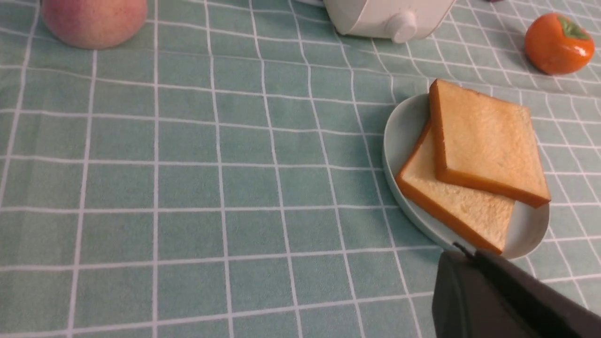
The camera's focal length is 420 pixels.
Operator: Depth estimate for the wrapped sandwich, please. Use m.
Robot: not in view
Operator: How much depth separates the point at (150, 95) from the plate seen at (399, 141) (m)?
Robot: 0.079
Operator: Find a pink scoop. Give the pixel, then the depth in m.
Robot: not visible
